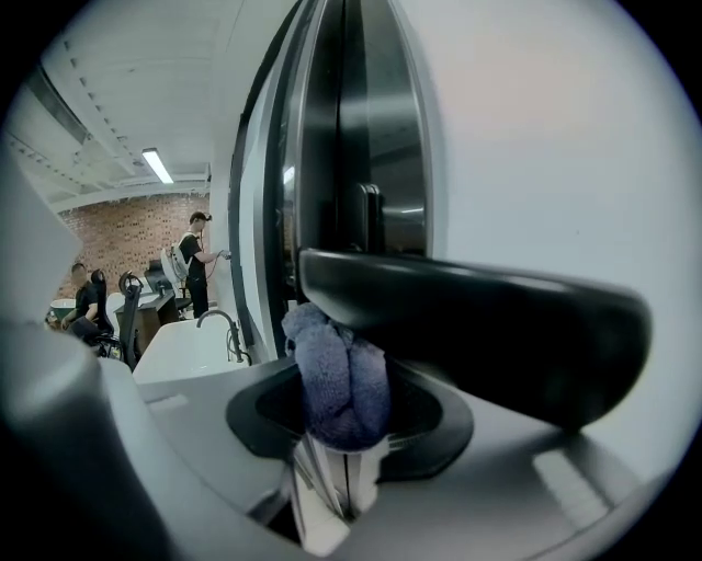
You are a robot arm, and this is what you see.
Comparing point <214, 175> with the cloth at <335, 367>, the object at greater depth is point <214, 175>.
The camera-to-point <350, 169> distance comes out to 0.111 m.
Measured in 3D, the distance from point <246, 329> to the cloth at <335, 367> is 1.937 m.
